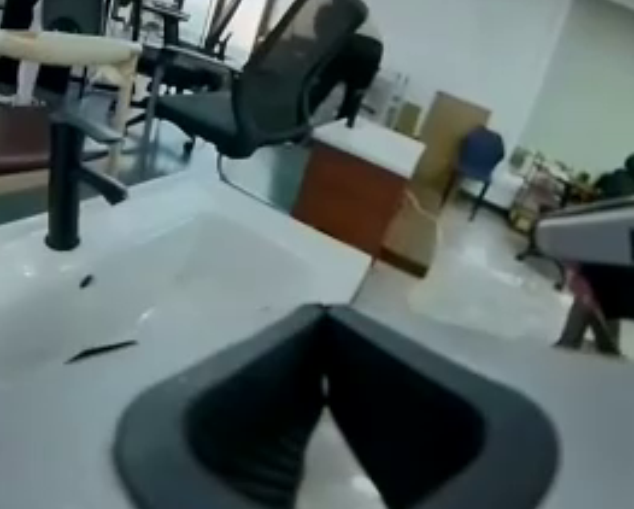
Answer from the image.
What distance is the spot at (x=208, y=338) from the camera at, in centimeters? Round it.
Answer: 58 cm.
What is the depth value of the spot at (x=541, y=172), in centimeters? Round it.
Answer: 343 cm.
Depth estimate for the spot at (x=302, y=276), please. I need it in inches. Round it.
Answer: 25 in.
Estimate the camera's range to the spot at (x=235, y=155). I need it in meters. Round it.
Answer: 1.11 m.
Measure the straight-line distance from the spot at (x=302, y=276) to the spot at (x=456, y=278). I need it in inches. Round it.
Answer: 83 in.
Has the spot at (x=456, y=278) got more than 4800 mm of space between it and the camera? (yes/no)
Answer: No.
